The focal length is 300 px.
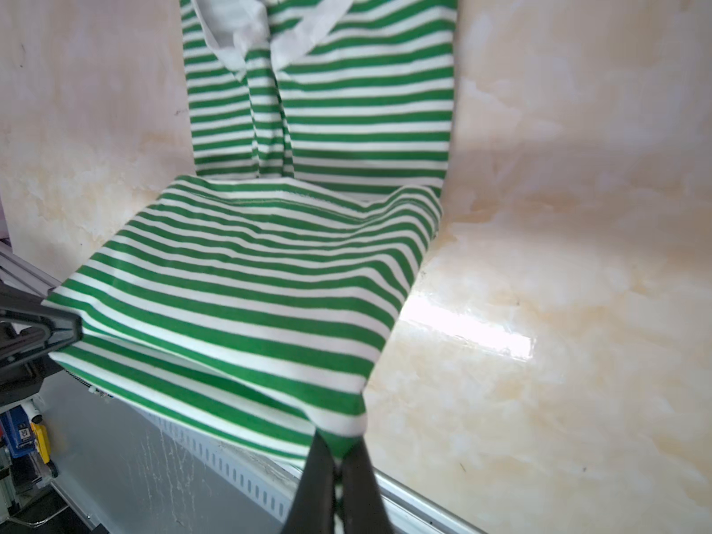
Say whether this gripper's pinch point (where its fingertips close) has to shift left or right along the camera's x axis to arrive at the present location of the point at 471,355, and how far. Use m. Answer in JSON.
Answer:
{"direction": "right", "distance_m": 0.079}

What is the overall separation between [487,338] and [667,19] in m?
0.15

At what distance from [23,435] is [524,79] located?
971mm

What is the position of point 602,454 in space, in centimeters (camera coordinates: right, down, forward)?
(13.7, 9.8, 17.7)

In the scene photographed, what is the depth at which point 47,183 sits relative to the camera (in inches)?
14.32

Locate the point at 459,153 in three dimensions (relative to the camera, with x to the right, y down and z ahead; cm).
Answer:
(5.6, -5.9, 16.9)

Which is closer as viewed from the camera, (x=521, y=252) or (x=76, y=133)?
(x=521, y=252)

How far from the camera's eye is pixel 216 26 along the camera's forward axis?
0.636 ft

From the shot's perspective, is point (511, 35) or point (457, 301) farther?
point (457, 301)

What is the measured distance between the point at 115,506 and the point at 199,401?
658 millimetres

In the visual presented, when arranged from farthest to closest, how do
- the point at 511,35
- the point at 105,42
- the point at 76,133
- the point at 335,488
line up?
1. the point at 76,133
2. the point at 105,42
3. the point at 511,35
4. the point at 335,488

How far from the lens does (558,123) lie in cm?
14.9

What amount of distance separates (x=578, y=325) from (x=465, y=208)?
0.08 metres

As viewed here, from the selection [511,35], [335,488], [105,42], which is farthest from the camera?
[105,42]

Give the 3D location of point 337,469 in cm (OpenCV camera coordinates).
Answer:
(-0.5, 4.9, 7.8)

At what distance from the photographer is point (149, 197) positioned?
285 mm

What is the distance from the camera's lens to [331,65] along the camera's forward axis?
171 millimetres

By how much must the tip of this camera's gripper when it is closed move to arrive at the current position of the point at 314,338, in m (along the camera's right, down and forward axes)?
(-0.007, -0.028, 0.005)

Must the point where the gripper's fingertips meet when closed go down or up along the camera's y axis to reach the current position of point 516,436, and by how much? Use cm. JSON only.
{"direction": "down", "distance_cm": 4.9}

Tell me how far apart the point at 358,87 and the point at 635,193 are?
0.469ft

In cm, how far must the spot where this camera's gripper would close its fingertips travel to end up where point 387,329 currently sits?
3.7

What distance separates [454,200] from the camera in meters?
0.17

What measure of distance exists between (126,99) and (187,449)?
37.4 centimetres

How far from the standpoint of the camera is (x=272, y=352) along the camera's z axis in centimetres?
10.0

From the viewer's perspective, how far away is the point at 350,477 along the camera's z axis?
0.07 m

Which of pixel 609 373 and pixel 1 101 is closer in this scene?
pixel 609 373

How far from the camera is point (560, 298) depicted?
166 millimetres
